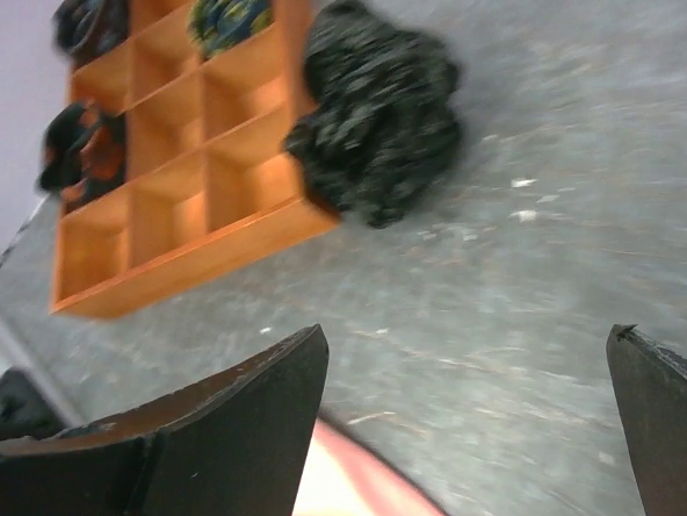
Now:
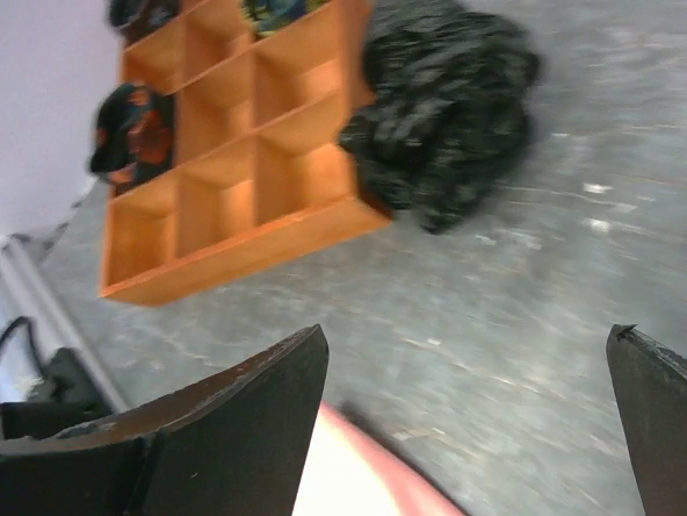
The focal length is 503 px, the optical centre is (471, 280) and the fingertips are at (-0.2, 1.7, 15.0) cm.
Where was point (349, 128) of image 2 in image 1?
[293, 135]
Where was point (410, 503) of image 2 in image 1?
[364, 481]
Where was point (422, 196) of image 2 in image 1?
[363, 193]
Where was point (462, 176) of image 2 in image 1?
[400, 175]
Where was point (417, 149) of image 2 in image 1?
[355, 151]
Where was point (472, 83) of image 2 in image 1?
[400, 88]
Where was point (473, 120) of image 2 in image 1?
[404, 122]
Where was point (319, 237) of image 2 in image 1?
[270, 242]
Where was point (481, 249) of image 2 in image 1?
[422, 243]
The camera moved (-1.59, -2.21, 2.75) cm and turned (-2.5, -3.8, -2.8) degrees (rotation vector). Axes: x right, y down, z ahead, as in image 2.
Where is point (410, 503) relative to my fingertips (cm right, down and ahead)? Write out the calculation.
Same point in image 1: (364, 481)
Lens distortion: small
With the camera's turn undone = (364, 481) rotated by (2.5, 3.8, 2.8) degrees = (391, 449)
Shift in y = 449 - 503 = -54 px
Pixels from centre = 449 - 280 = 169 px
Depth = (focal length · move down - pixels from centre · move ahead) / shift = (503 · (-2.21) - 169 · 2.75) / (-54) = (-1111.63 - 464.75) / (-54) = -1576.38 / (-54) = 29.2 cm
Right of the camera = (x - centre x) · depth / focal length = (410 - 471) · 29.2 / 503 = -3.5 cm
Down from the camera = (y - centre y) · depth / focal length = (503 - 280) · 29.2 / 503 = 12.9 cm
From the fingertips = (right, down, depth) - fingertips = (-3.5, 12.9, 29.2) - (-0.2, 1.7, 15.0) = (-3.3, 11.2, 14.2) cm
Is that point where the fingertips would close? no
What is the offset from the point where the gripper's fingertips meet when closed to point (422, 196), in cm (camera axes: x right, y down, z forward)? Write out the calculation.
Same point in image 1: (363, 193)
Lens distortion: small
With the camera's turn undone = (363, 193) rotated by (2.5, 3.8, 2.8) degrees = (402, 167)
Shift in y = 167 - 196 = -29 px
Pixels from centre = 167 - 280 = -113 px
Depth = (focal length · move down - pixels from centre · move ahead) / shift = (503 · (-2.21) - (-113) · 2.75) / (-29) = (-1111.63 - (-310.75)) / (-29) = -800.88 / (-29) = 27.6 cm
Right of the camera = (x - centre x) · depth / focal length = (422 - 471) · 27.6 / 503 = -2.7 cm
Down from the camera = (y - centre y) · depth / focal length = (196 - 280) · 27.6 / 503 = -4.6 cm
From the fingertips = (right, down, depth) - fingertips = (-2.7, -4.6, 27.6) - (-0.2, 1.7, 15.0) = (-2.5, -6.3, 12.6) cm
Is that point where the fingertips would close? no
